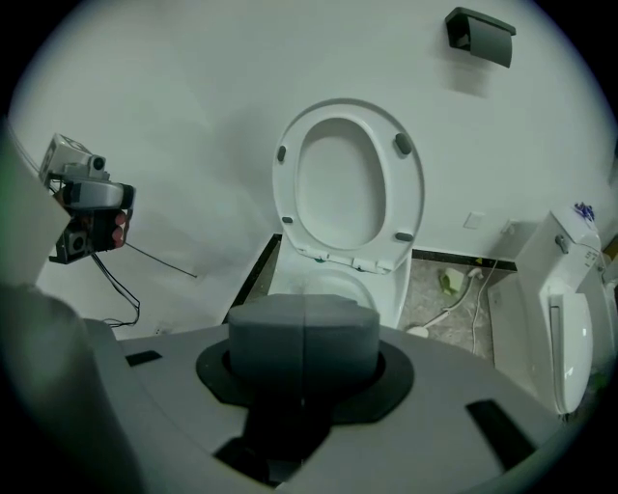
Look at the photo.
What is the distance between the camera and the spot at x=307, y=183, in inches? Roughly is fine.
about 14 inches
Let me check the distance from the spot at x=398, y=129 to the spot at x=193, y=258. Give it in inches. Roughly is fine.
about 35 inches
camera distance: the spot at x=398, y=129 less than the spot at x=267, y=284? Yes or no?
yes
